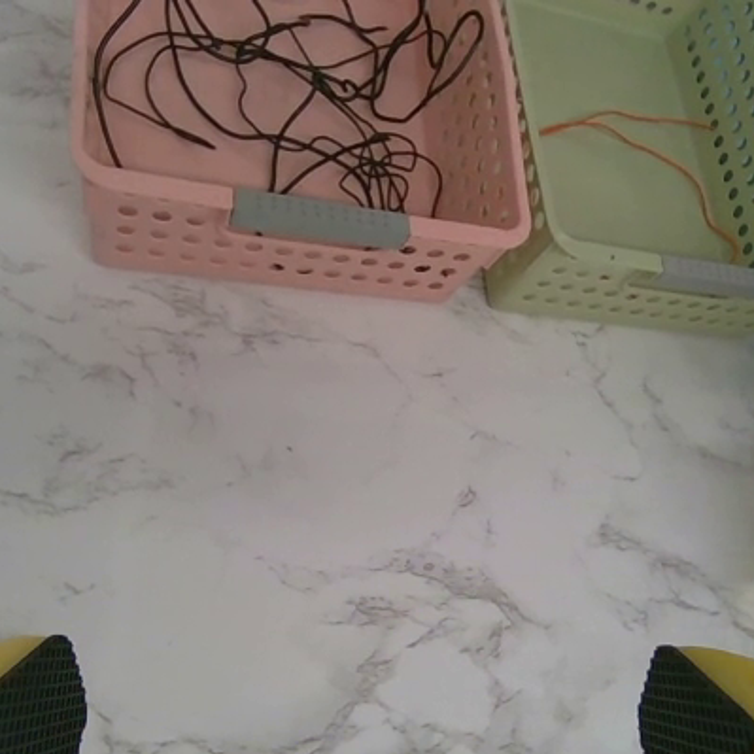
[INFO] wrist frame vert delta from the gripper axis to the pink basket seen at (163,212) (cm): up by 0.7
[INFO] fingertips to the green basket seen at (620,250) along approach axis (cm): 30.4
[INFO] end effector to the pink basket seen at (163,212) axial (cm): 26.1
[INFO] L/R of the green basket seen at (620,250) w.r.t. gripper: right
